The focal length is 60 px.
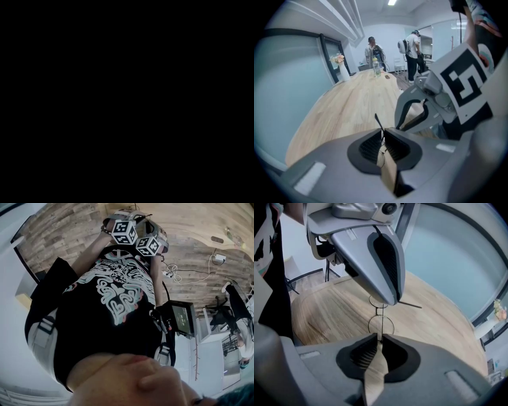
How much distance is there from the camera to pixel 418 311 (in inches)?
8.13

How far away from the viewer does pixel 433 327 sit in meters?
0.175

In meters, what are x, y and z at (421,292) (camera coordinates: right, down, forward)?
(0.215, -0.062, 0.316)

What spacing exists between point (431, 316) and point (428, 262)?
2.628 feet

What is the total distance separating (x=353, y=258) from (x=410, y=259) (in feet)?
3.140

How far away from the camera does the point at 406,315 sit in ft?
0.594

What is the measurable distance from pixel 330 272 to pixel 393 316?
6.811ft

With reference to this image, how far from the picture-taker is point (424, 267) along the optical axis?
2.250 feet

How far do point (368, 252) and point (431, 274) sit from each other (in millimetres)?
948

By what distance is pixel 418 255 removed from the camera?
64.1 centimetres

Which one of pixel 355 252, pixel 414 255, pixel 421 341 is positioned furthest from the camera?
pixel 414 255

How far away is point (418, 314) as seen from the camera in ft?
0.637

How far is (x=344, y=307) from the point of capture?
15.3 cm

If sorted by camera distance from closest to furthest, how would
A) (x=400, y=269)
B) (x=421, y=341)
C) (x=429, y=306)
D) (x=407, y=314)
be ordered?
(x=400, y=269)
(x=421, y=341)
(x=407, y=314)
(x=429, y=306)

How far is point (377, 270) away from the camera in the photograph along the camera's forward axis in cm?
8.4

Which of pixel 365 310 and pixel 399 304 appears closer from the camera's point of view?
pixel 365 310

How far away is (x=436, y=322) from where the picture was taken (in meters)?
0.194

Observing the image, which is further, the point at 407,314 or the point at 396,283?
the point at 407,314

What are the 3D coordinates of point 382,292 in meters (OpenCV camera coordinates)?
(0.003, -0.018, 0.099)

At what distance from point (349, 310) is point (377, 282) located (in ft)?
0.346

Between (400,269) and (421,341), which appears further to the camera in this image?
(421,341)

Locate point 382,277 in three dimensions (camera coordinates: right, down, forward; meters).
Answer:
(0.002, -0.040, 0.092)

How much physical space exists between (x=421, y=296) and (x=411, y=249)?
77.9 centimetres
